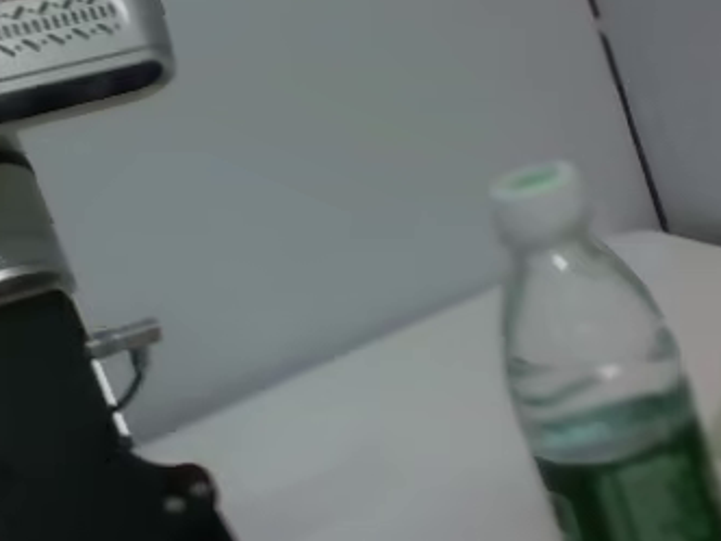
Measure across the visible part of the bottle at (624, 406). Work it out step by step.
Physical size ≈ 5.6 cm
Edge pixels: (528, 439), (686, 386)
Size in pixels = √((686 - 528)² + (439 - 386)²) = 167 px
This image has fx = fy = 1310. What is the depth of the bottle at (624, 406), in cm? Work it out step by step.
Distance from the camera = focal length · physical size / size in pixels = 1310 · 5.6 / 167 = 43.9 cm
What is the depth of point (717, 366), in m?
0.663
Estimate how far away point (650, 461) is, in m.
0.440
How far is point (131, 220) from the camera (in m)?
0.851
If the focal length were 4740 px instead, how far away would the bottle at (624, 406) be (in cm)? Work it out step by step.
Distance from the camera = focal length · physical size / size in pixels = 4740 · 5.6 / 167 = 158.9 cm
